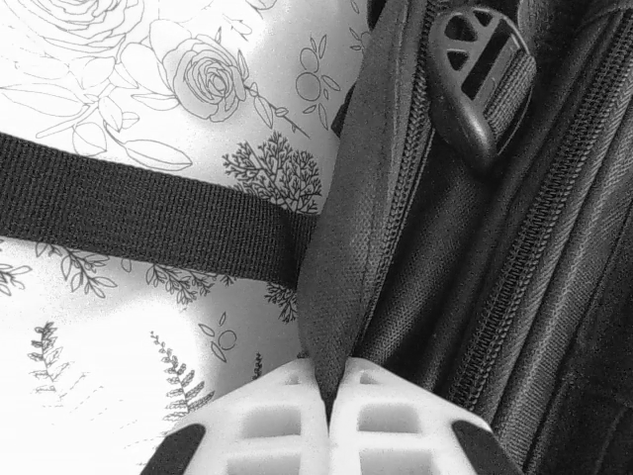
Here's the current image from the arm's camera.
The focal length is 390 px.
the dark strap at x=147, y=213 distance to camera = 0.113 meters
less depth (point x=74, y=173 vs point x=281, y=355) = point x=74, y=173
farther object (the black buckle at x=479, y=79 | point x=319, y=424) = the black buckle at x=479, y=79
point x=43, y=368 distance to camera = 0.103 meters
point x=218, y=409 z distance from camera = 0.067 meters
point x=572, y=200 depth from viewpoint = 0.094 meters
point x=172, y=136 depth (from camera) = 0.120 meters
